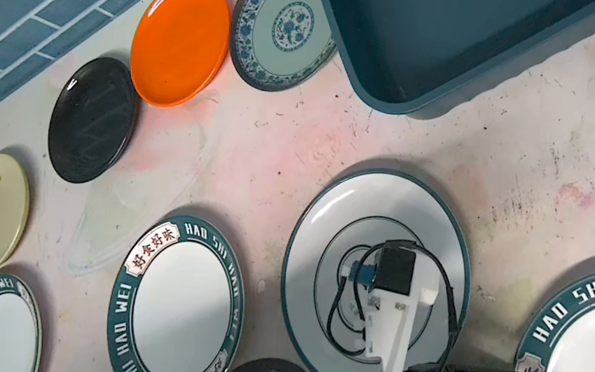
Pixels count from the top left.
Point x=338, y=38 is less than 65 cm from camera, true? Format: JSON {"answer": true}
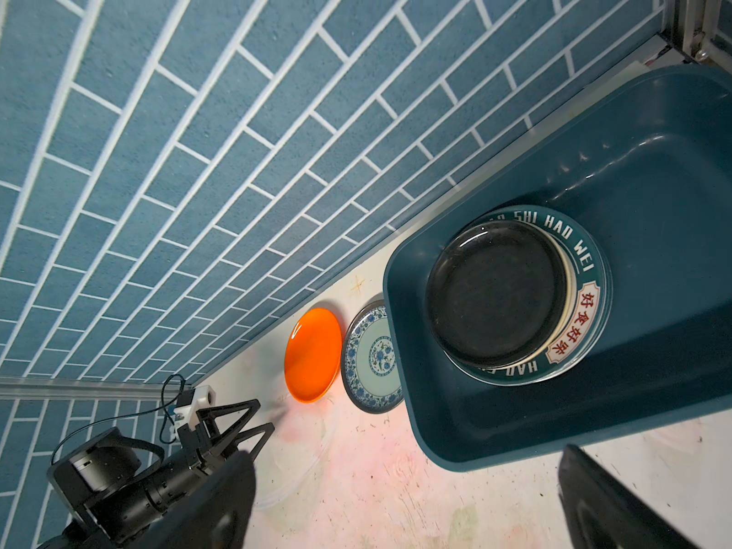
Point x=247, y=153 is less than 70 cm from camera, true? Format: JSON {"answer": true}
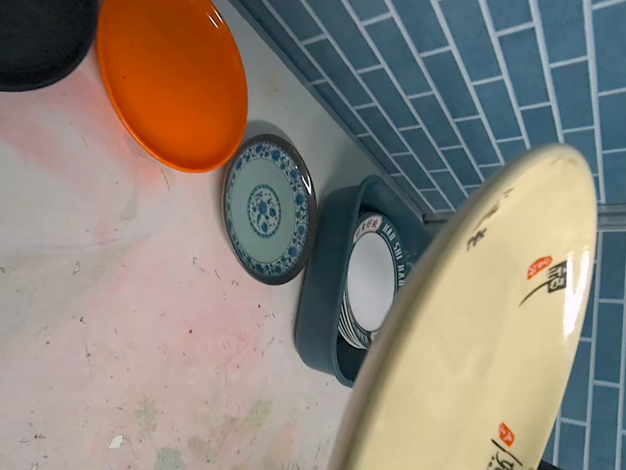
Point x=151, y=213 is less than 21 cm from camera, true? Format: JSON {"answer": false}
